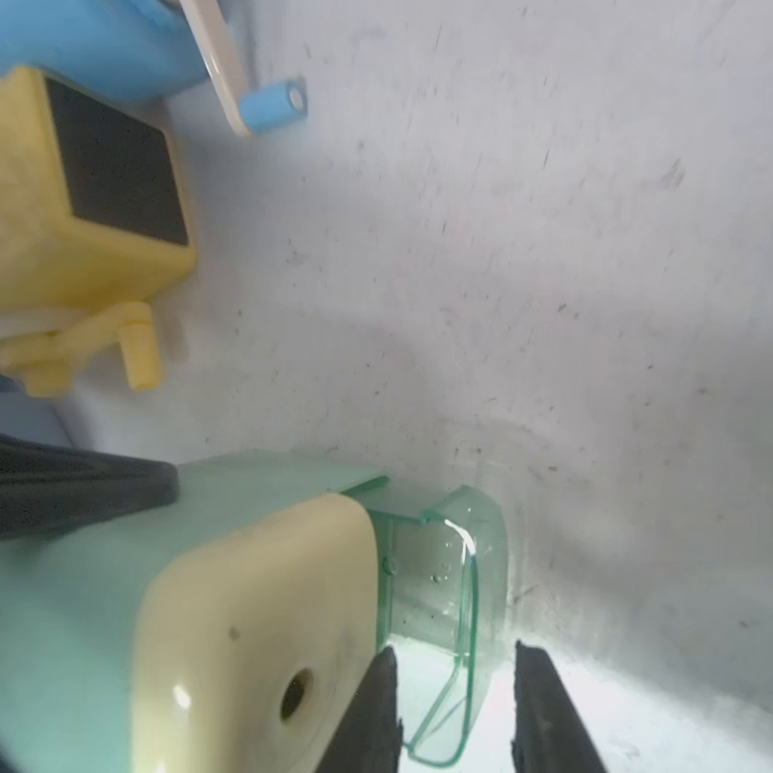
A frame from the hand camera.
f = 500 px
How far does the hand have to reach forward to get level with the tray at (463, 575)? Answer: 3.8 cm
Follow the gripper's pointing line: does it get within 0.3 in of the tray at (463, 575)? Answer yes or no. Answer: No
